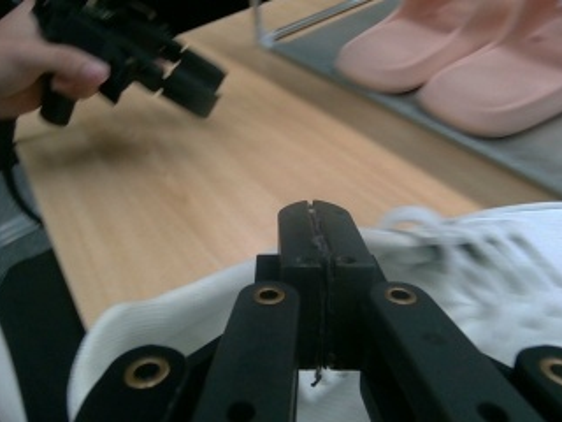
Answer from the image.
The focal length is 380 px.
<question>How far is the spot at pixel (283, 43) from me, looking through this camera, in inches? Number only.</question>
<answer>18.1</answer>
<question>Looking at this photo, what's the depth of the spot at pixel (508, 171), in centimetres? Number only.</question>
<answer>28.6</answer>
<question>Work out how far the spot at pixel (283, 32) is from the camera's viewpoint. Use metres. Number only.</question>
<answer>0.479</answer>
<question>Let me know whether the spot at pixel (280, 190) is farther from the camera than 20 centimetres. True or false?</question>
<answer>True</answer>
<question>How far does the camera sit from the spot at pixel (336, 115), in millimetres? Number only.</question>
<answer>358</answer>
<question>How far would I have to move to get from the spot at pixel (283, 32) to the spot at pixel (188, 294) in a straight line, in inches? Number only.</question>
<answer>16.4</answer>
